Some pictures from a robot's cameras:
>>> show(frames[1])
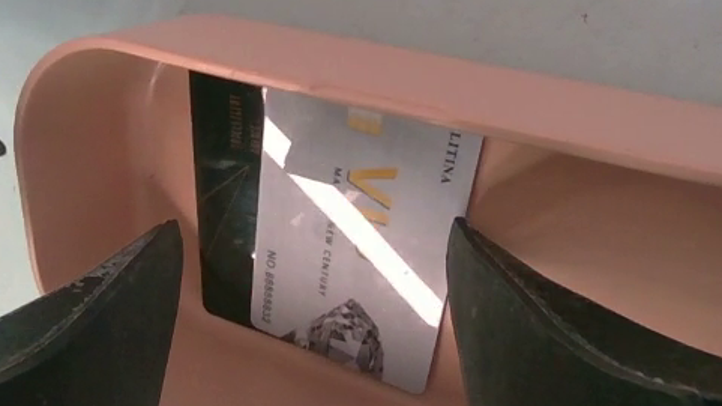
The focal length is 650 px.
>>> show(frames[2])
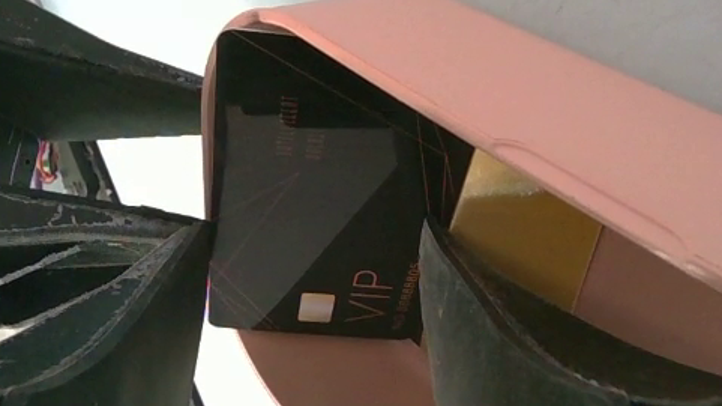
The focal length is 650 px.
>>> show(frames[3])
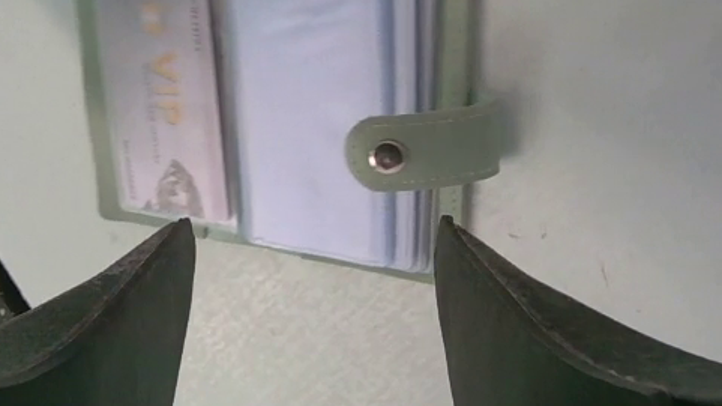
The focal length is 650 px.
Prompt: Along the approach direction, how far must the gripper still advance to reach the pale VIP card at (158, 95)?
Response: 0.091 metres

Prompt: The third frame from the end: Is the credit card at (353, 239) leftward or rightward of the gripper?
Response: right

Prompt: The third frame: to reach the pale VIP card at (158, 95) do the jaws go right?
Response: no

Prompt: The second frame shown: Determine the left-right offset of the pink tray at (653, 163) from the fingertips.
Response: right by 0.044 metres

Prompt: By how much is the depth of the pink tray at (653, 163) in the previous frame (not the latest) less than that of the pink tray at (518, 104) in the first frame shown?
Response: 0.030 metres

